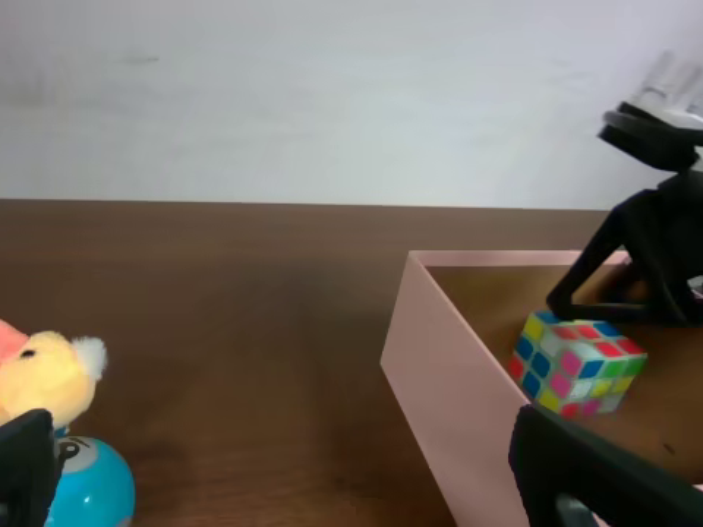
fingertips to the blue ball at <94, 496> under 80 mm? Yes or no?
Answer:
no
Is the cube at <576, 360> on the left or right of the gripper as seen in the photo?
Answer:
The cube at <576, 360>? right.
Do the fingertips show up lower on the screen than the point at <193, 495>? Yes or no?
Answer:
No.
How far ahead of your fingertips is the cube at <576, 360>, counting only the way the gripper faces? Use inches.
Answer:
The cube at <576, 360> is 7.6 in ahead.
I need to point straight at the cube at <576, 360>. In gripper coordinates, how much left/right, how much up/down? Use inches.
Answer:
The in-plane displacement from the gripper axis to the cube at <576, 360> amounts to 7.8 in right and 5.1 in down.
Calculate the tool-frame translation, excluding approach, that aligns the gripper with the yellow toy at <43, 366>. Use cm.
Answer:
It's 12.4 cm left and 7.9 cm down in the gripper's frame.
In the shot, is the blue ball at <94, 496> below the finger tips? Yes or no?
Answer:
Yes.
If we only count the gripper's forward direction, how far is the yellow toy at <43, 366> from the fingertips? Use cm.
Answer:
12.0 cm more.
